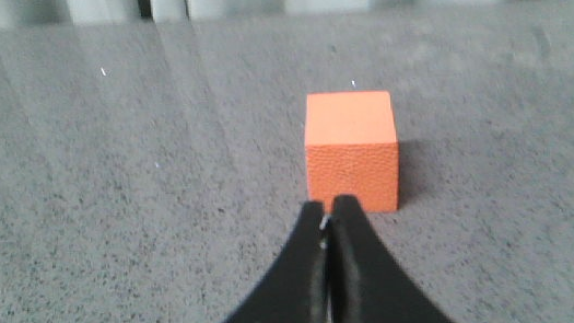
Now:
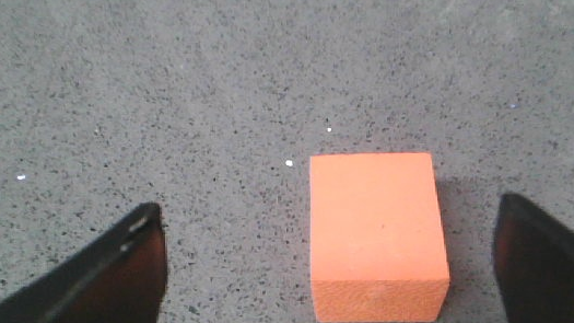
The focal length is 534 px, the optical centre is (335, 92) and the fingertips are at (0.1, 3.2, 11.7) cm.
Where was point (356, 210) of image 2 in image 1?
[336, 116]
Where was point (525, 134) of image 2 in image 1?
[467, 117]
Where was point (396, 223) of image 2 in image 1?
[362, 120]
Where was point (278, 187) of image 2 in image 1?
[285, 148]
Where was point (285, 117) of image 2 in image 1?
[291, 112]
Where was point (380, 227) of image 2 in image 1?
[352, 122]
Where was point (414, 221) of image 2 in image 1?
[374, 119]
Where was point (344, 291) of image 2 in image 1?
[328, 161]
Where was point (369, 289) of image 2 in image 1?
[344, 158]
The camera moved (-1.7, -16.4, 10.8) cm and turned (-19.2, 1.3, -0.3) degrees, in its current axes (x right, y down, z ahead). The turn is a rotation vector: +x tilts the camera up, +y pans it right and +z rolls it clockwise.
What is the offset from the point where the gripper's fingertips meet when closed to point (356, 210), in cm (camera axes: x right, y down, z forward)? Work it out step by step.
Match in image 1: (336, 116)
Lens distortion: small
Without the rotation = (336, 116) rotated by (19.2, -1.3, 0.3) degrees = (324, -68)
Disparity in y = -68 − 210 = -278 px
Pixels from centre = -68 − 92 = -160 px
Depth = (focal length × move down − pixels from centre × move ahead) ÷ disparity = (534 × (-16.4) − (-160) × 10.8) ÷ (-278) = (-8757.6 − (-1728)) ÷ (-278) = -7029.6 ÷ (-278) = 25.3 cm
Right of the camera = (x − centre x) × depth ÷ focal length = (356 − 335) × 25.3 ÷ 534 = 1.0 cm
Down from the camera = (y − centre y) × depth ÷ focal length = (210 − 92) × 25.3 ÷ 534 = 5.6 cm
Offset = (right, down, depth) − fingertips = (1.0, 5.6, 25.3) − (0.1, 3.2, 11.7) = (0.9, 2.4, 13.6) cm
Between the fingers? no
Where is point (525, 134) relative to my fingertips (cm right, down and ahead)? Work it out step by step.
Match in image 1: (467, 117)
Lens distortion: small
Without the rotation = (467, 117) rotated by (19.2, -1.3, 0.3) degrees = (460, -65)
Disparity in y = -65 − 134 = -199 px
Pixels from centre = -65 − 92 = -157 px
Depth = (focal length × move down − pixels from centre × move ahead) ÷ disparity = (534 × (-16.4) − (-157) × 10.8) ÷ (-199) = (-8757.6 − (-1695.6)) ÷ (-199) = -7062 ÷ (-199) = 35.5 cm
Right of the camera ≈ 12.5 cm
Down from the camera ≈ 2.7 cm
Offset = (right, down, depth) − fingertips = (12.5, 2.7, 35.5) − (0.1, 3.2, 11.7) = (12.4, -0.5, 23.8) cm
Between the fingers? no
